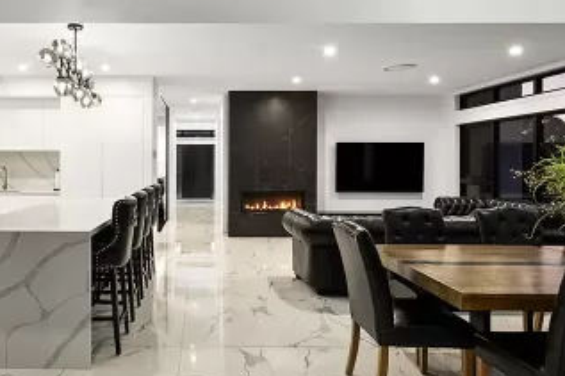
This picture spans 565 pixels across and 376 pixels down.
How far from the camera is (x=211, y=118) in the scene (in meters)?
14.8

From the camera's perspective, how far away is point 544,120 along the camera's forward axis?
8.04 m

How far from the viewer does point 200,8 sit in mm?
4754

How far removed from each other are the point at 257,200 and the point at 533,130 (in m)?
4.22

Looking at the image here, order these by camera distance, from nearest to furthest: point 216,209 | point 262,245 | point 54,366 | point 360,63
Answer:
point 54,366 < point 360,63 < point 262,245 < point 216,209

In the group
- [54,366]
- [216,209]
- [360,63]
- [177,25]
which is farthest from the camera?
[216,209]

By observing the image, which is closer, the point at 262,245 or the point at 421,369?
the point at 421,369

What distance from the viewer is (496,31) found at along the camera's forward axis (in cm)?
550

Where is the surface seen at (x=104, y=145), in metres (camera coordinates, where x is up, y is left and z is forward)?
(0.62, 2.59, 7.73)

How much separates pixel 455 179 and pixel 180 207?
7.49 metres

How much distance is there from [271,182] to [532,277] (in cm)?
675

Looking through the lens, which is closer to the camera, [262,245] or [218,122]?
[262,245]

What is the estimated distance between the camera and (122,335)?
404 cm

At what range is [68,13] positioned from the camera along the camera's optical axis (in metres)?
4.54

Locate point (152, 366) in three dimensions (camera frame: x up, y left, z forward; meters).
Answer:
(-1.13, 0.84, 3.50)

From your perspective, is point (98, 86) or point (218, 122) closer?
point (98, 86)

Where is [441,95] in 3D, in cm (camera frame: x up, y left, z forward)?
(168, -277, 1047)

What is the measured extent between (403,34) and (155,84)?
3916mm

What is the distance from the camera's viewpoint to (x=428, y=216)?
16.9 feet

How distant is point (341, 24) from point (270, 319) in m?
2.64

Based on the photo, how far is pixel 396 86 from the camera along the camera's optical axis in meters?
9.36

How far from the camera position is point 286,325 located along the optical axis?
4.54 m

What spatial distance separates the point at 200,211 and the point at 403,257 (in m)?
10.9
